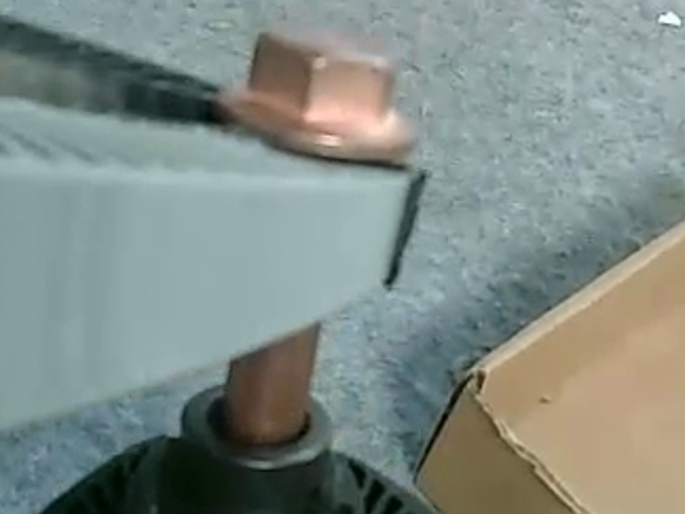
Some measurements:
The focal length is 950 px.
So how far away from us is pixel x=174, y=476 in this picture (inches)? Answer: around 4.4 in
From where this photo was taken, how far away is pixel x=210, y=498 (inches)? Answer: around 4.2 in
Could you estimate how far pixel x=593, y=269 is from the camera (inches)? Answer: around 13.0 in
